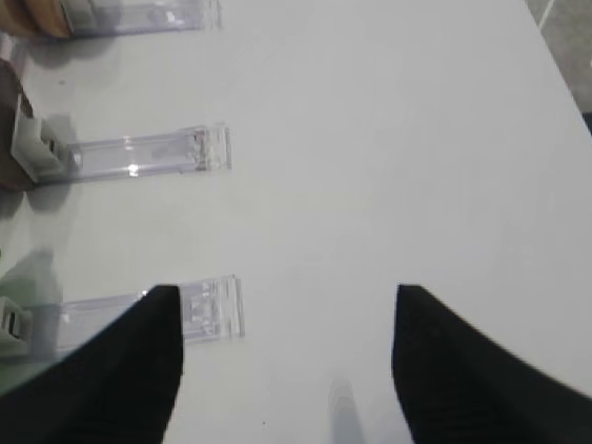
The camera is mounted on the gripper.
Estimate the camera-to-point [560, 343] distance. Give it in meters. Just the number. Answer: 0.313
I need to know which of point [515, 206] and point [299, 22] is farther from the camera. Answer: point [299, 22]
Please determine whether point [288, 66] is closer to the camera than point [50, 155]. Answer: No
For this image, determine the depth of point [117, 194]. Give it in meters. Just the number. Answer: 0.366
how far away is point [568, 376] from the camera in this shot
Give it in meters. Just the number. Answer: 0.304
